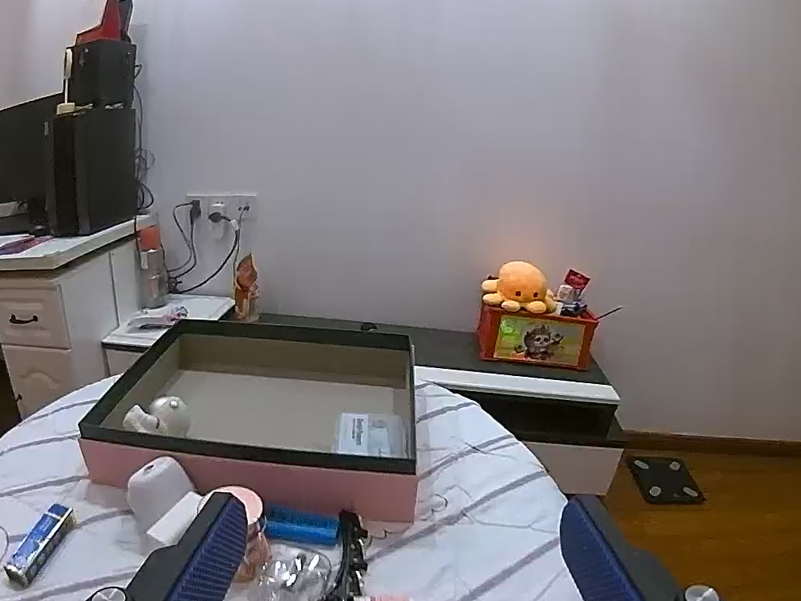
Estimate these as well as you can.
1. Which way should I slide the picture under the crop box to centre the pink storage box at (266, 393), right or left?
Right.
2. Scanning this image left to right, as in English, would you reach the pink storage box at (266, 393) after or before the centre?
Before.
